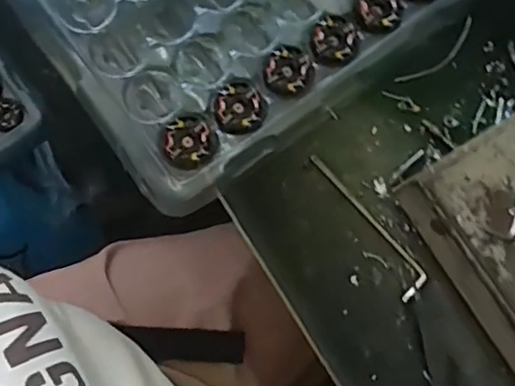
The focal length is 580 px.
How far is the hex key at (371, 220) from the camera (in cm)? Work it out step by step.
Edges: (313, 155), (410, 301)
True size ≈ 11.0 cm
Apparent size = √((410 - 313)² + (301 - 155)²) = 175 px
Distance from the camera = focal length × true size / apparent size = 580 × 11.0 / 175 = 36.5 cm
